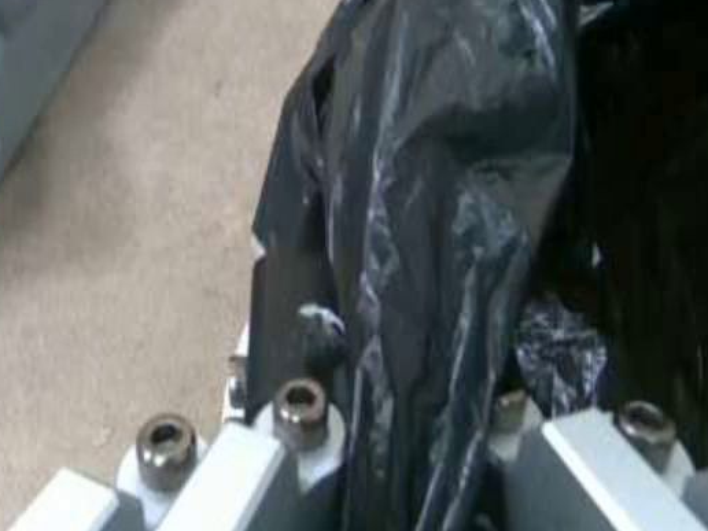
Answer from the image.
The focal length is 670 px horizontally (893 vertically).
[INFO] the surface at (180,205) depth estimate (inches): 21
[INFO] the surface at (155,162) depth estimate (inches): 22
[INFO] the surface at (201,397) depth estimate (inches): 18
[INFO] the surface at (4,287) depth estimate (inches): 20
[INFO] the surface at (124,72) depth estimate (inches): 24
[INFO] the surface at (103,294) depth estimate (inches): 19
